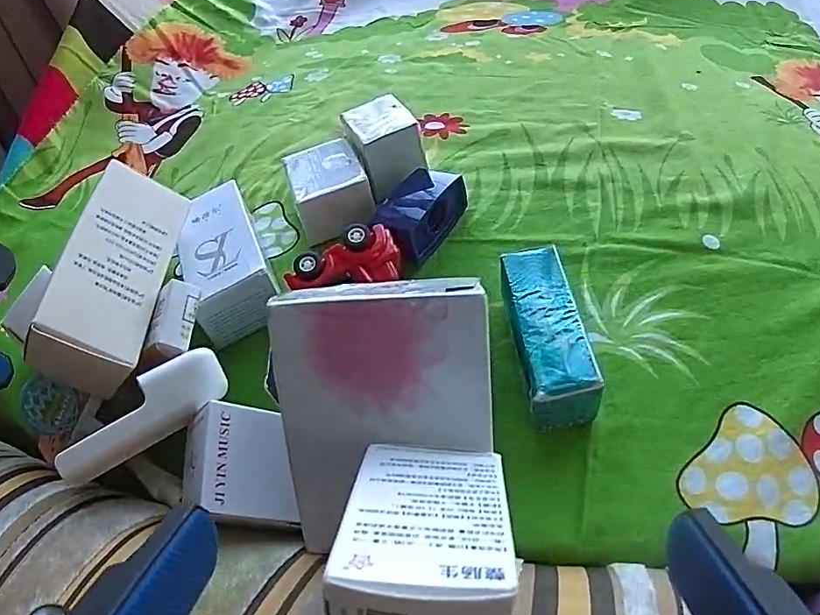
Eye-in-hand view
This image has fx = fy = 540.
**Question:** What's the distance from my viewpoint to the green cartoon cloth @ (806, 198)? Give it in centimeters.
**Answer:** I'd estimate 26.7 cm.

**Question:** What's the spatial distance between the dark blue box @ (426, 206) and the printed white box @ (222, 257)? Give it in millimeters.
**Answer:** Just about 103 mm.

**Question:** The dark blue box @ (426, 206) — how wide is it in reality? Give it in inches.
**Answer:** Approximately 1.4 in.

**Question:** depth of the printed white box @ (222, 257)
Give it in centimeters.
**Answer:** Looks like 24.3 cm.

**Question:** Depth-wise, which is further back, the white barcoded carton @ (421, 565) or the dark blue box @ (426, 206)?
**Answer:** The dark blue box lies farther out.

